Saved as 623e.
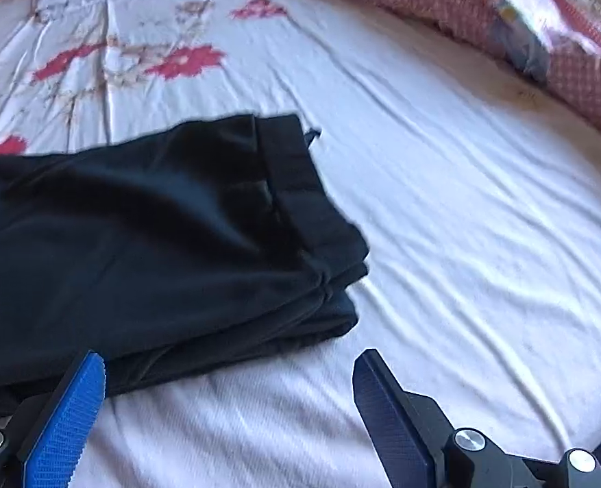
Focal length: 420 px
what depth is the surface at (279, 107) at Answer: ~0.461 m
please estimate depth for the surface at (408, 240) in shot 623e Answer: ~0.347 m
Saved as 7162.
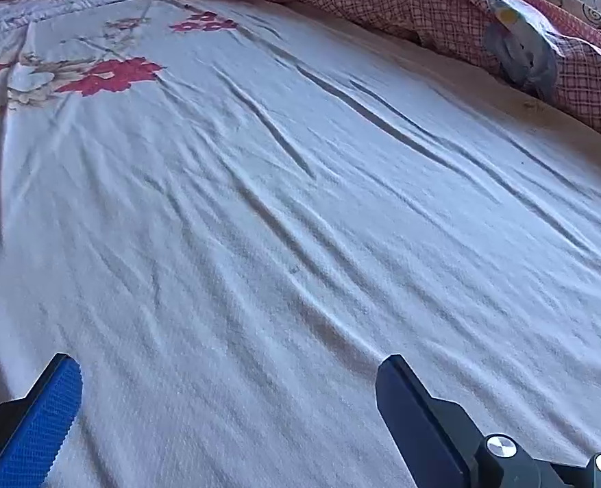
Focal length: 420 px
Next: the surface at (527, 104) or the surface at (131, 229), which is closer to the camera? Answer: the surface at (131, 229)
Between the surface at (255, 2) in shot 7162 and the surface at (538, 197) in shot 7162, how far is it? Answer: ~0.591 m
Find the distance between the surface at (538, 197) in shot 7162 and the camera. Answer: ~0.303 m
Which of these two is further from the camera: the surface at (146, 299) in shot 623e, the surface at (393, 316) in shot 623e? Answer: the surface at (393, 316) in shot 623e
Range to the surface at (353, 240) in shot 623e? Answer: ~0.263 m
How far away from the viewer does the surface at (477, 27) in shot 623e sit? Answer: ~0.549 m
